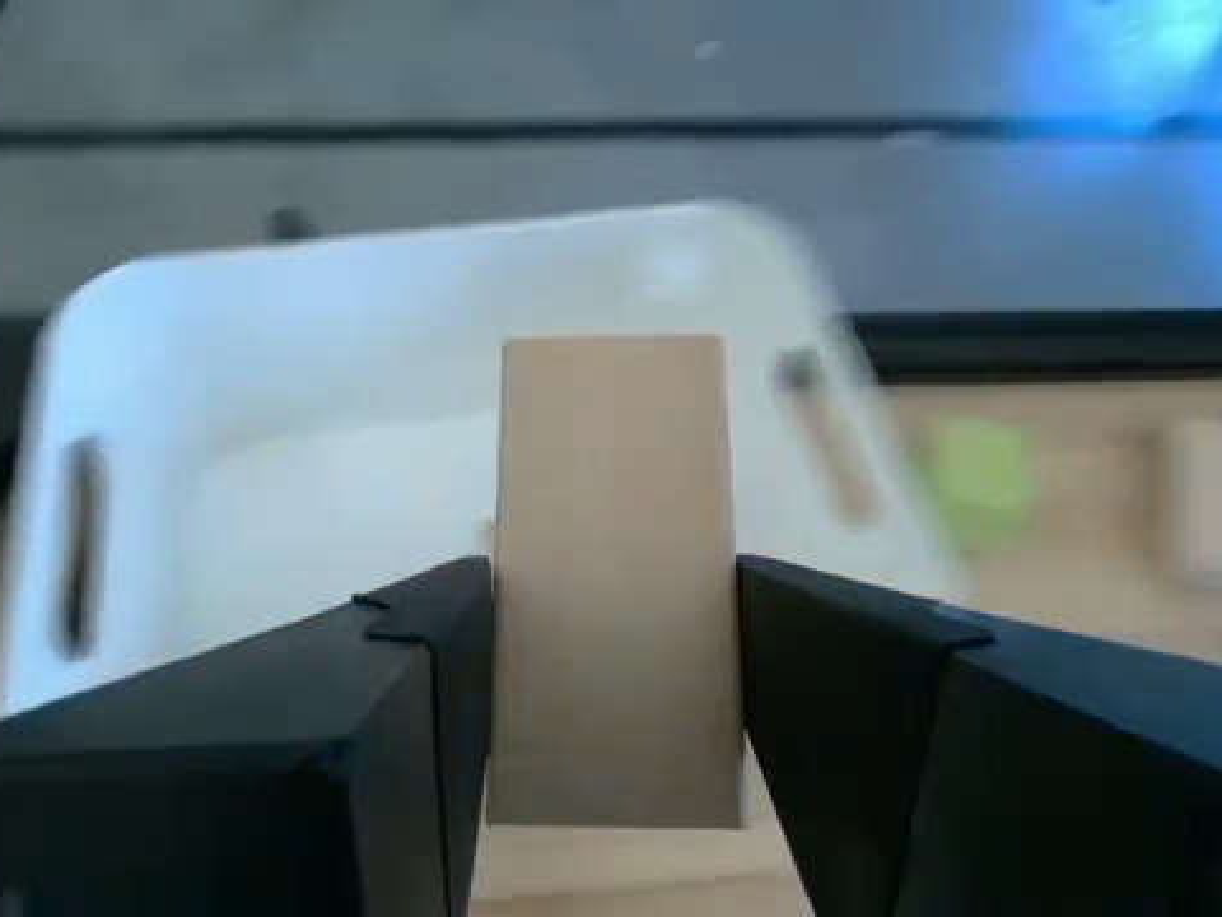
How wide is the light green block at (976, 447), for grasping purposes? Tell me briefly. That'd be about 32 mm.
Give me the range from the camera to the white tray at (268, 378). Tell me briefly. That's 253 mm.
